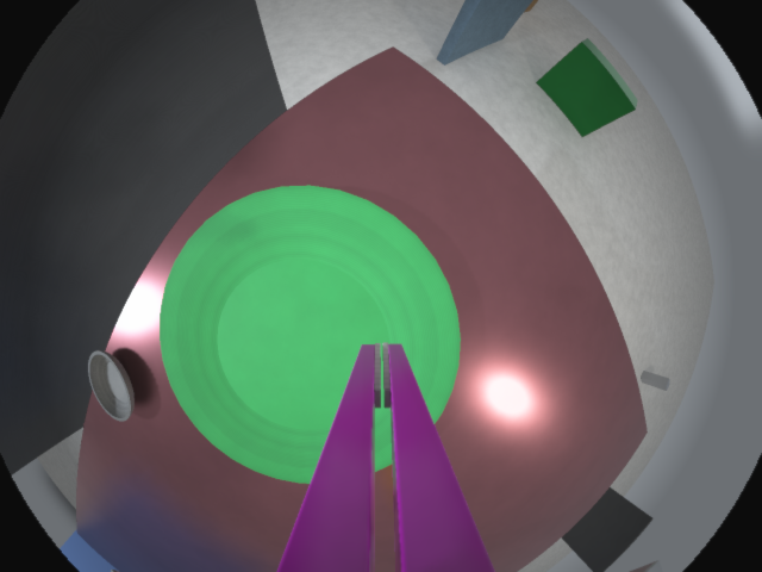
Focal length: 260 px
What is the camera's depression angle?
82 deg
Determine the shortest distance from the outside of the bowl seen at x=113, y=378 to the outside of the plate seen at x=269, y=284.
3 inches
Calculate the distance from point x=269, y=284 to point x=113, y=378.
9 inches
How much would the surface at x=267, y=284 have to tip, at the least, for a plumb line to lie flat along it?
90 deg
